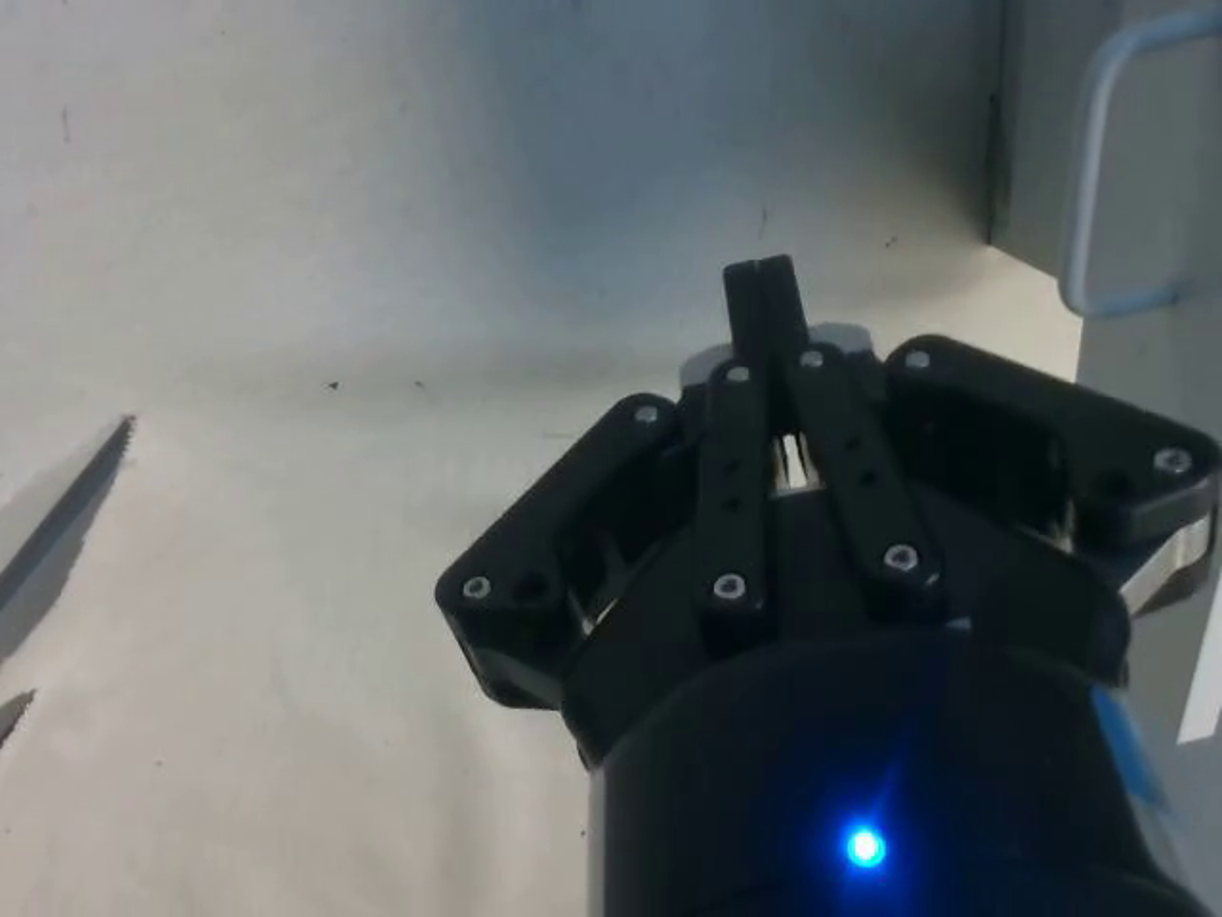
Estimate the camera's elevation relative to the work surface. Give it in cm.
about 38.6cm
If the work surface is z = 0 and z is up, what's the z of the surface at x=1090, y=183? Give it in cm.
about 22.1cm
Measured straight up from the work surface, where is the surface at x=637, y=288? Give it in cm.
about 0.0cm
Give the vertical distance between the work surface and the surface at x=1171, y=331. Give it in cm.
about 23.0cm
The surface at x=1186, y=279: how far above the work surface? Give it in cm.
about 23.2cm
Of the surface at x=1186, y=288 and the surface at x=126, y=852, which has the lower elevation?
the surface at x=126, y=852
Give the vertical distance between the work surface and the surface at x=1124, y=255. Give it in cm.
about 22.2cm
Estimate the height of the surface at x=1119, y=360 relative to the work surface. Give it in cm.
about 21.5cm
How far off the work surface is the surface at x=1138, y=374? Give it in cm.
about 22.2cm
